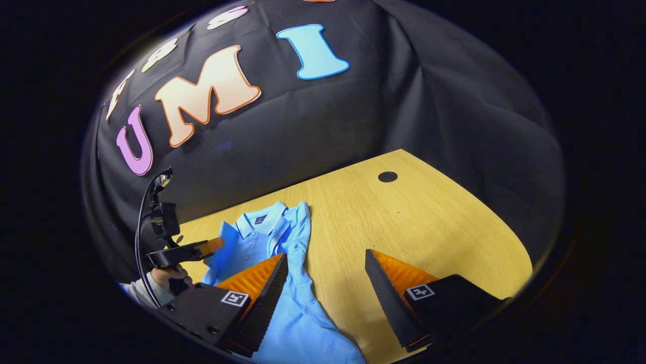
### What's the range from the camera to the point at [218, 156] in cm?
42.3 centimetres.

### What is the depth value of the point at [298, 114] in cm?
42.0 centimetres.

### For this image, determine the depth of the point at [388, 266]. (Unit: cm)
10.5 centimetres.

